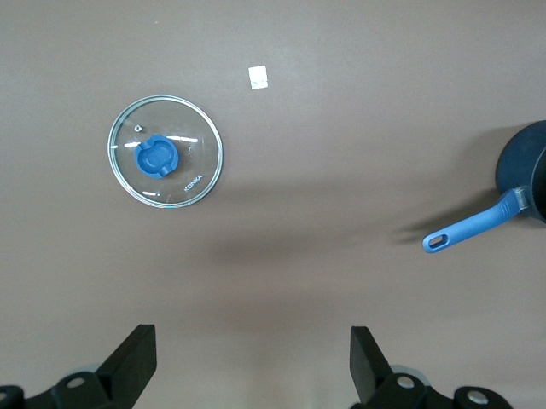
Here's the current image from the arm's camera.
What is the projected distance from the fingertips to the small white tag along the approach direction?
343 mm

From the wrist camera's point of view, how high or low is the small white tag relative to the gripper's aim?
up: 233 mm

